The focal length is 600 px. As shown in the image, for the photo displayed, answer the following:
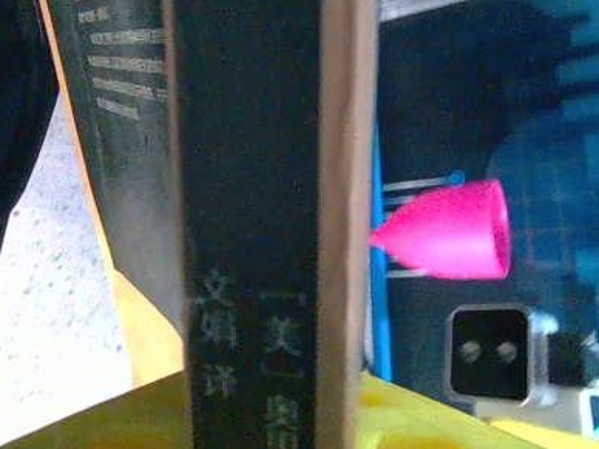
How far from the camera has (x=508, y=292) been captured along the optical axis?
702 mm

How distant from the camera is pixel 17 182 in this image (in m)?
0.215

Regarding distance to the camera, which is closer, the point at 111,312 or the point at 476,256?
the point at 111,312

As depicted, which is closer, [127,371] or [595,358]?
[595,358]

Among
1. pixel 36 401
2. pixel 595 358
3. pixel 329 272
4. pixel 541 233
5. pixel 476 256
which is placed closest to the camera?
pixel 329 272

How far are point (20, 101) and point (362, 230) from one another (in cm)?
22.3

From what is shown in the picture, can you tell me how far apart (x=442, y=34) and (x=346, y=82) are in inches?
31.08

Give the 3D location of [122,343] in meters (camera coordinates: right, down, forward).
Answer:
(-0.103, 0.069, 0.350)

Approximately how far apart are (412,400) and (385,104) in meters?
0.749

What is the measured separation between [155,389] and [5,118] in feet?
0.598

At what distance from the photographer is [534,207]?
2.294 ft

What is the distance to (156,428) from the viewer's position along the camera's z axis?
0.072 m

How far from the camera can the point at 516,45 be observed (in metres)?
0.725

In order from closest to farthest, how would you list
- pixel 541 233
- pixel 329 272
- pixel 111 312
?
pixel 329 272, pixel 111 312, pixel 541 233

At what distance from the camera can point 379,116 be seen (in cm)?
80.2

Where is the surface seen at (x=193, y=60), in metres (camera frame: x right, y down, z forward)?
(-0.007, -0.011, 0.041)

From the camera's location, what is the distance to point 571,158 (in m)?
0.685

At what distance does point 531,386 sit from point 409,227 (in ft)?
0.939

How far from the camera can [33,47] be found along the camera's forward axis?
235mm

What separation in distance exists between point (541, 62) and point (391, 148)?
205 millimetres

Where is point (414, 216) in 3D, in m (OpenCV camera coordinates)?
(0.101, -0.008, 0.540)

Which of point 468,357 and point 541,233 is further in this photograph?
point 541,233

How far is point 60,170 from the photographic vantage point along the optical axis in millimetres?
319
